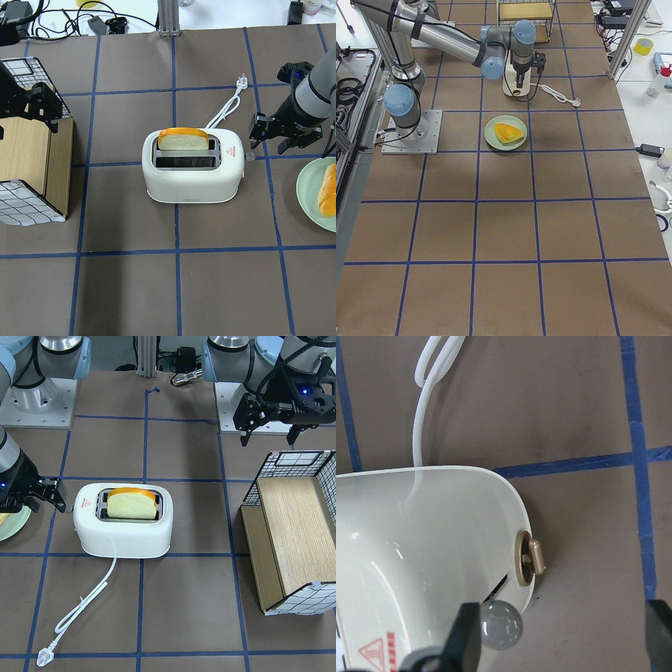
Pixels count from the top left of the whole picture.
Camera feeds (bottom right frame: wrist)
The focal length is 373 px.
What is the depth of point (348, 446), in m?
0.334
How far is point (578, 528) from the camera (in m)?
0.299
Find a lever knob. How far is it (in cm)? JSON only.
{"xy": [500, 626], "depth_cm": 17.2}
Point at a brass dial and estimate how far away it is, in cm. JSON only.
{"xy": [532, 559], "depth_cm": 27.2}
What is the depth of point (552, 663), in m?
0.322
